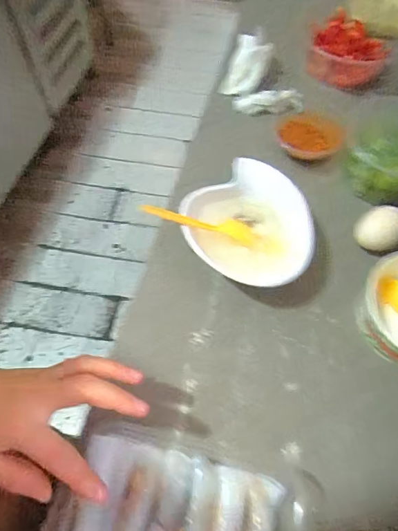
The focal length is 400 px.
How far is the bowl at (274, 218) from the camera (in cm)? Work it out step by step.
Edge pixels: (180, 225), (314, 225)
Real span across the line of sight ≈ 13.7 cm
Span in the image = 314 - 180 = 134 px
Depth = focal length · real span / span in the image = 400 · 13.7 / 134 = 40.9 cm
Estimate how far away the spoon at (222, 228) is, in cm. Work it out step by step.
Edge pixels: (144, 205), (259, 243)
Real span across the line of sight ≈ 11.9 cm
Span in the image = √((259 - 144)² + (243 - 205)²) = 121 px
Depth = focal length · real span / span in the image = 400 · 11.9 / 121 = 39.3 cm
